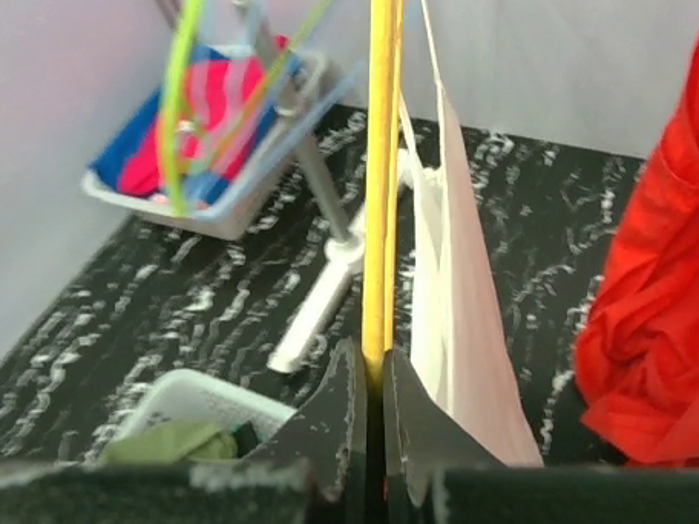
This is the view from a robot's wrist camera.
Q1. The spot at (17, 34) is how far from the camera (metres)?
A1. 0.839 m

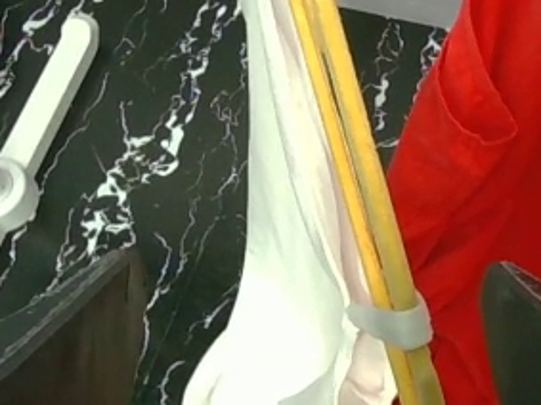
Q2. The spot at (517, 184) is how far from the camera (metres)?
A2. 0.437 m

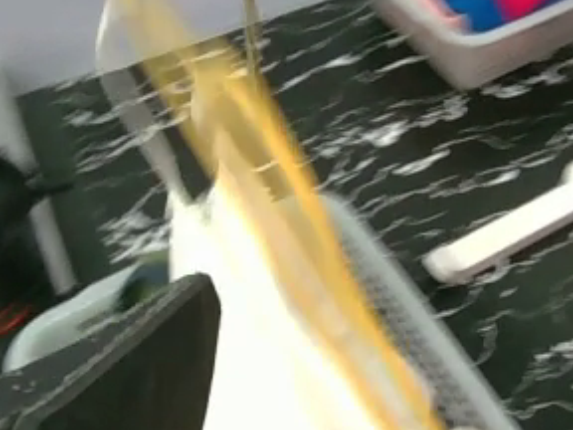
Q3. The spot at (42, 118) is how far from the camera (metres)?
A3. 0.870 m

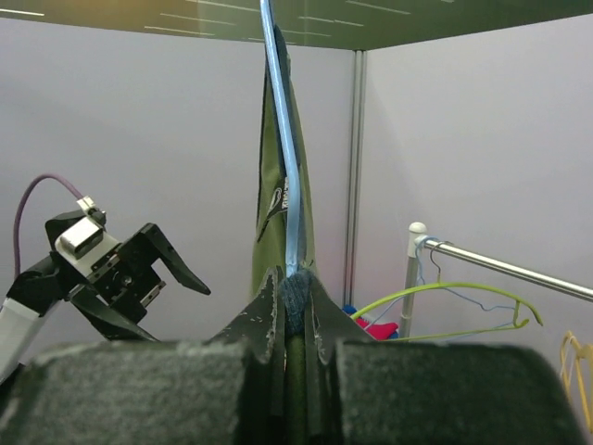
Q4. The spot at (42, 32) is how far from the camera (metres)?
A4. 0.715 m

